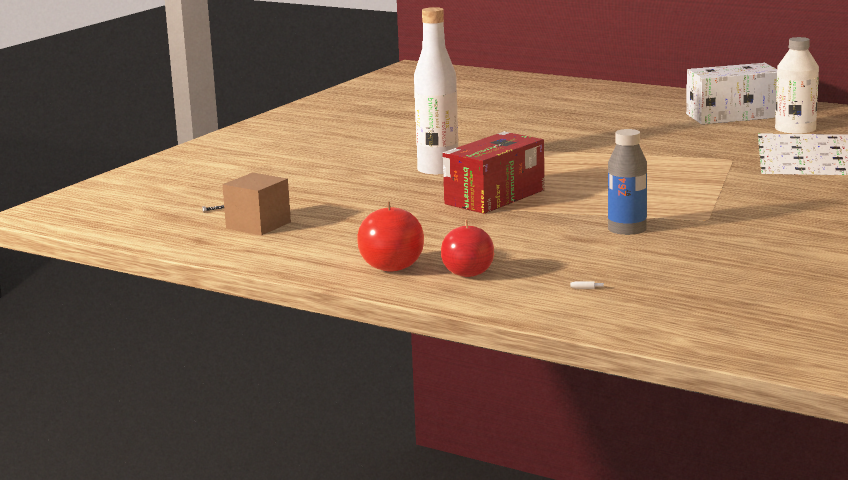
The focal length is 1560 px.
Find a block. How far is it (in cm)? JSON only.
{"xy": [256, 203], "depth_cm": 198.6}
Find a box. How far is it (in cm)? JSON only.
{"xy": [731, 93], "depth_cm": 241.6}
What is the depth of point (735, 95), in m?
2.418
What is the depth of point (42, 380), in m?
3.591
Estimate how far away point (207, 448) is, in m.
3.229
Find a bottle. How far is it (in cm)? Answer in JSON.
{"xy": [797, 89], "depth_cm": 233.4}
